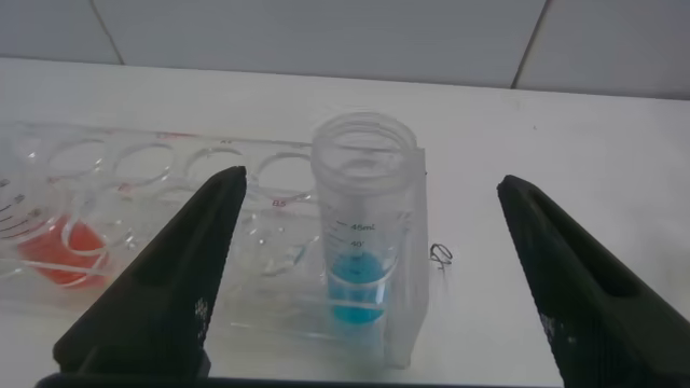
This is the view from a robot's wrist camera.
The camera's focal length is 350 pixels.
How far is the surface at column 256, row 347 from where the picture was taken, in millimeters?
183
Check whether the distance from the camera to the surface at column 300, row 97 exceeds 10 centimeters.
Yes
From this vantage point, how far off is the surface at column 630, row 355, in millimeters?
64
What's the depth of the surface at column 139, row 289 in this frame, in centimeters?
7.4
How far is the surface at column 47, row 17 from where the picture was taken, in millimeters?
339
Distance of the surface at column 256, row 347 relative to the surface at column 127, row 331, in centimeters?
12.9
